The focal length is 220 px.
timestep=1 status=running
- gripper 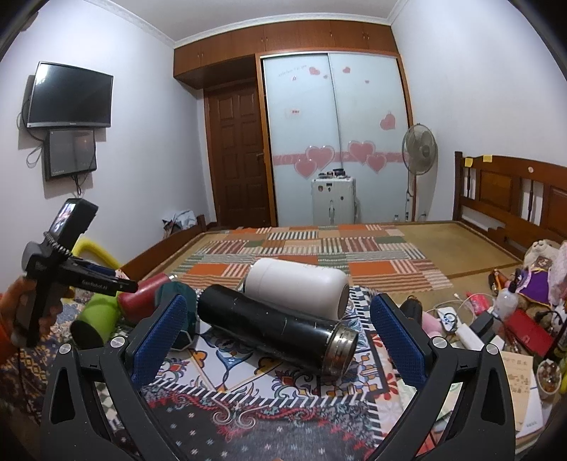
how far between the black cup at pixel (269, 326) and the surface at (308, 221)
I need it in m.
Approx. 2.10 m.
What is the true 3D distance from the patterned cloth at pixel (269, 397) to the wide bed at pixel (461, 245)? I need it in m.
Approx. 1.22 m.
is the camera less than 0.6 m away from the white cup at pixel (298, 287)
Yes.
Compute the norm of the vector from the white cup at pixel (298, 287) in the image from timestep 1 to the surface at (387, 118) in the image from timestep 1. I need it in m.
Approx. 2.27 m.
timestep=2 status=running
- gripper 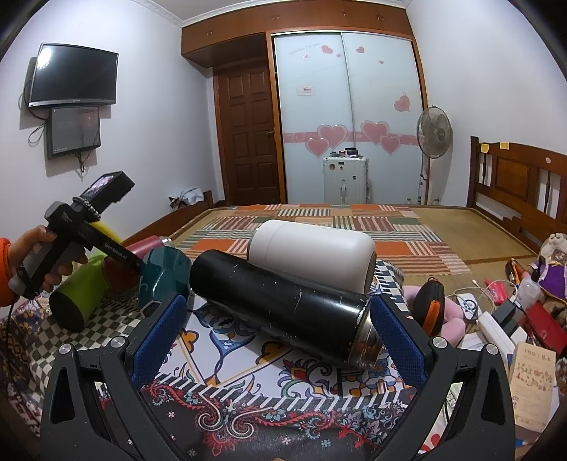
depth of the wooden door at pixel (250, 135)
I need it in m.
Approx. 2.61 m.
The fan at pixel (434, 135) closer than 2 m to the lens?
Yes.
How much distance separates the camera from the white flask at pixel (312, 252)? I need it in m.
Approx. 0.21 m.
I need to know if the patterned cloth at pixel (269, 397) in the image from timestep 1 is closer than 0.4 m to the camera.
Yes.
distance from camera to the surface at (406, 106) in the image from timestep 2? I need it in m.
Approx. 1.61 m.
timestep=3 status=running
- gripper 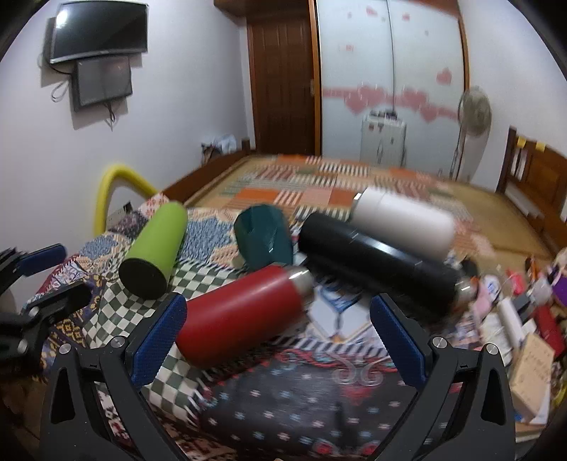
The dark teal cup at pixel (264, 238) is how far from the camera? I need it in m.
Approx. 0.23 m.
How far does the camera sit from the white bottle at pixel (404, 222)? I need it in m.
Approx. 0.23 m.
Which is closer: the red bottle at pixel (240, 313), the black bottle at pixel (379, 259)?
The red bottle.
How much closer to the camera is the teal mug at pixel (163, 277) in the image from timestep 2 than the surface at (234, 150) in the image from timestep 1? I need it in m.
2.51 m.
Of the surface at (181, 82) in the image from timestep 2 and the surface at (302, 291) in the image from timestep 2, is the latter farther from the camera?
No.
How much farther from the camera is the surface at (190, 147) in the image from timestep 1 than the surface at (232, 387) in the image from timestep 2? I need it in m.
2.35 m.
